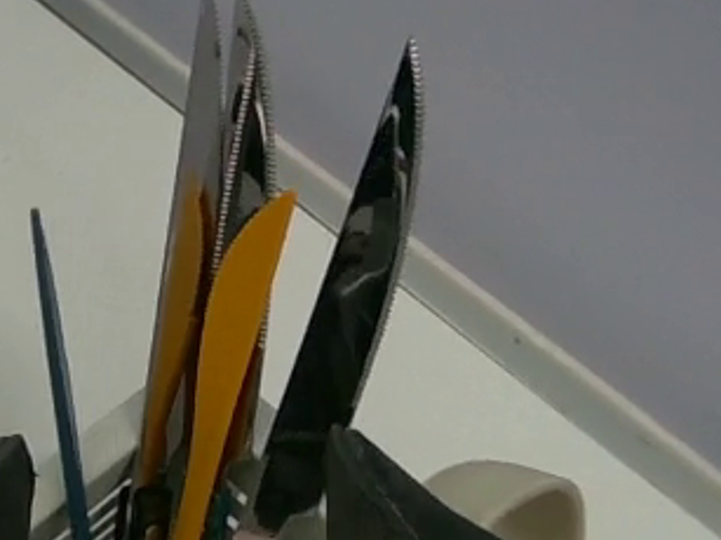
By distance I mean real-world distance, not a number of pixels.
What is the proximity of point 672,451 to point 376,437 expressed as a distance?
0.529 ft

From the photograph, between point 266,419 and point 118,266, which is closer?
point 266,419

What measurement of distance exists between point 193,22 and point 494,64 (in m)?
0.190

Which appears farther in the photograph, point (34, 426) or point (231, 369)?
point (34, 426)

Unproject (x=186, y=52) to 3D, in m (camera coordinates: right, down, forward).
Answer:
(-0.105, -0.130, 0.558)

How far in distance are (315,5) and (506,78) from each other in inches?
4.33

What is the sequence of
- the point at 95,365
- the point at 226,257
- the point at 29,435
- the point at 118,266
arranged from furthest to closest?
the point at 118,266
the point at 95,365
the point at 29,435
the point at 226,257

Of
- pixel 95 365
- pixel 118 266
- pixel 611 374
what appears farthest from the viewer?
pixel 611 374

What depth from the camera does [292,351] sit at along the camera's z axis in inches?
16.71

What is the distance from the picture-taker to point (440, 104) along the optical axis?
1.571 feet

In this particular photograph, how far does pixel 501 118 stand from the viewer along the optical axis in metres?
0.463

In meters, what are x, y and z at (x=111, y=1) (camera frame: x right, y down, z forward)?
(-0.155, -0.168, 0.572)

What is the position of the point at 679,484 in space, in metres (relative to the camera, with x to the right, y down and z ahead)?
(0.150, 0.103, 0.464)

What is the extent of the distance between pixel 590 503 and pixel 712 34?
0.200 m

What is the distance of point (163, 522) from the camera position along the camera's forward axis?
8.64 inches

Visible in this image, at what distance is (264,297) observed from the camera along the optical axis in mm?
217

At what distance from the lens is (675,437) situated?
0.484 metres

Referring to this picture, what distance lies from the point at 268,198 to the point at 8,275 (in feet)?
0.730

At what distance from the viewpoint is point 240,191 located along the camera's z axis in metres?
0.216

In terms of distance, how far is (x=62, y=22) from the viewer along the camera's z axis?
0.532 metres

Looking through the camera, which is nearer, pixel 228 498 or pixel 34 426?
pixel 228 498

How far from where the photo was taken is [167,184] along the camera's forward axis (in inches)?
18.54

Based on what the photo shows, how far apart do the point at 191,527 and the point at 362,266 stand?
7.4 centimetres
